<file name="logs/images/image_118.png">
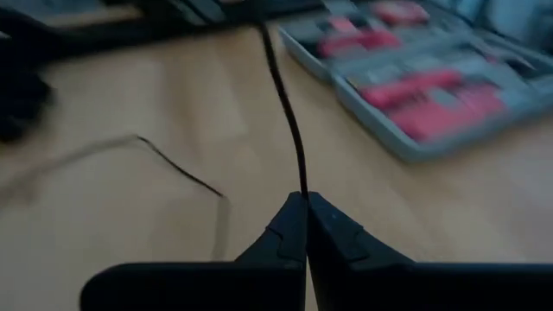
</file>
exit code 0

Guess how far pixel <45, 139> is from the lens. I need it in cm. 26.4 centimetres.
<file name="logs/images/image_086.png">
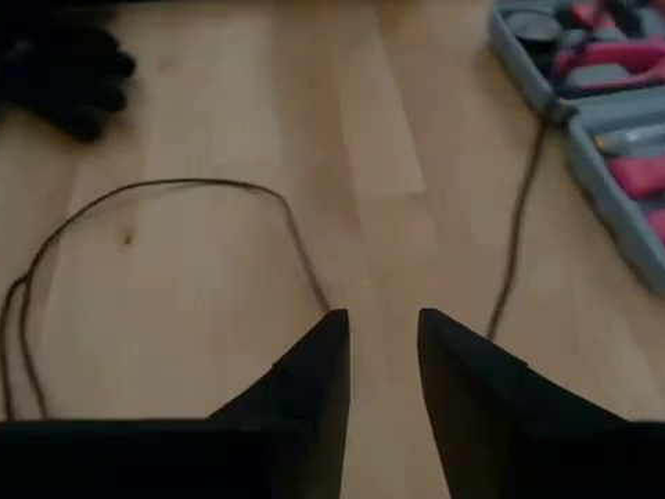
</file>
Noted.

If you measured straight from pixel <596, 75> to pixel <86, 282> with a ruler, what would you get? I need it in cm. 34.6 centimetres.
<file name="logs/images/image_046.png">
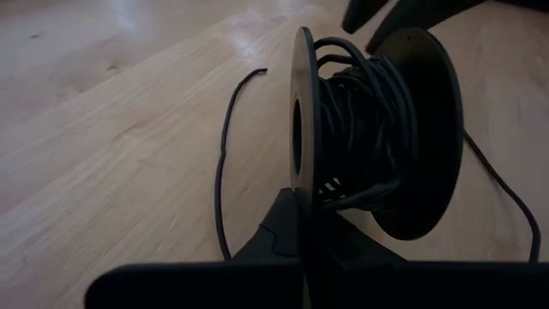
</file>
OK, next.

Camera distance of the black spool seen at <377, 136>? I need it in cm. 8.8 centimetres.
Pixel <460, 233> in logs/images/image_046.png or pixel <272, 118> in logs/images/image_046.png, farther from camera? Pixel <272, 118> in logs/images/image_046.png.
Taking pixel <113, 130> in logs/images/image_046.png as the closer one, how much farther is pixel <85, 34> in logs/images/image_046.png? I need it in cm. 6.3 centimetres.
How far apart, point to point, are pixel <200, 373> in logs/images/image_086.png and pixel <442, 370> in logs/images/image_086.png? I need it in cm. 16.3 centimetres.
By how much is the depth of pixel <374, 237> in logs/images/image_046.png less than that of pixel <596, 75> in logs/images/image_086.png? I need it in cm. 18.6 centimetres.
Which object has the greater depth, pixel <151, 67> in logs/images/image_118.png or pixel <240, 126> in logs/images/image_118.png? Pixel <151, 67> in logs/images/image_118.png.
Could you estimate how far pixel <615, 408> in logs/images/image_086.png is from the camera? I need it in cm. 20.8 centimetres.
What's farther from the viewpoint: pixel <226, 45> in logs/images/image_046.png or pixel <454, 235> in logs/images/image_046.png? Pixel <226, 45> in logs/images/image_046.png.
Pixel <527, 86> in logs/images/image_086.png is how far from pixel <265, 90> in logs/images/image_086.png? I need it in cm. 18.3 centimetres.
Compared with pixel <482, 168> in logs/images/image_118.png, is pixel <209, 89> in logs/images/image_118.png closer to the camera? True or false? False.
